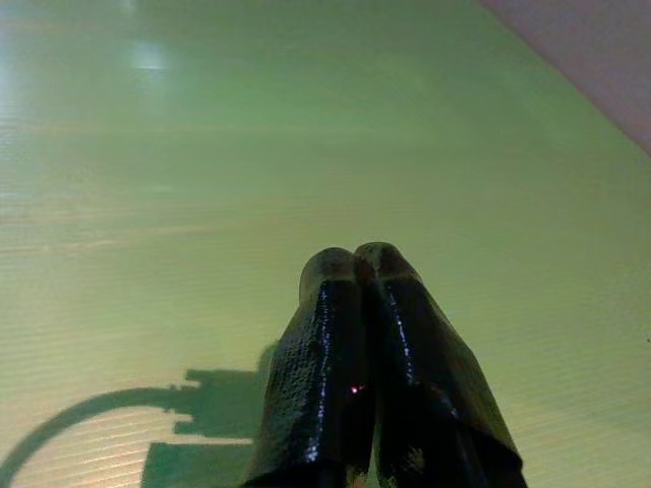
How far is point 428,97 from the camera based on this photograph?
0.32 m

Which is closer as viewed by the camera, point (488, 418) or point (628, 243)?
point (488, 418)

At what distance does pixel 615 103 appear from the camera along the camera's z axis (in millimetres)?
344

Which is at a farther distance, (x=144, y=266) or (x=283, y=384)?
(x=144, y=266)

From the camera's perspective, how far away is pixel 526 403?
17.1 cm

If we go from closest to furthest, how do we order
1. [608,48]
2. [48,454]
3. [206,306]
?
[48,454] < [206,306] < [608,48]

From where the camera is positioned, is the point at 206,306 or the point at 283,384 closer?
the point at 283,384

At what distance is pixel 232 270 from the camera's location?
18.3cm

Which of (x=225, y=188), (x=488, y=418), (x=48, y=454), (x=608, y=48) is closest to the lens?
(x=488, y=418)

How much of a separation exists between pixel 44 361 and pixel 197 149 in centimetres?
12.7

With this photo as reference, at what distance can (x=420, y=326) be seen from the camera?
67 millimetres

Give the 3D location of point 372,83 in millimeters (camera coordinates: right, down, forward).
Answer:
(36, -117, 317)

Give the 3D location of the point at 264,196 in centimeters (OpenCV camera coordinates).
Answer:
(-3.1, -2.1, 21.5)

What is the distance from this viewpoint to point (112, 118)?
23.2 centimetres

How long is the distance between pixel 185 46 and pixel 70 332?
22.7 centimetres

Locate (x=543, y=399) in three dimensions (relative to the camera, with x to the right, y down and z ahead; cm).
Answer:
(9.1, 6.7, 17.4)

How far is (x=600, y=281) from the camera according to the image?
0.741 ft

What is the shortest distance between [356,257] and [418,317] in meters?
0.03

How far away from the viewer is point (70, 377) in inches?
5.61

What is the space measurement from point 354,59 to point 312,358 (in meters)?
0.32

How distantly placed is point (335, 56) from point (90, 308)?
265mm

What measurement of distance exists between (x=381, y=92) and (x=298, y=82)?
0.06 m

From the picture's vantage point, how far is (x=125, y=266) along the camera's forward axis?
174 mm
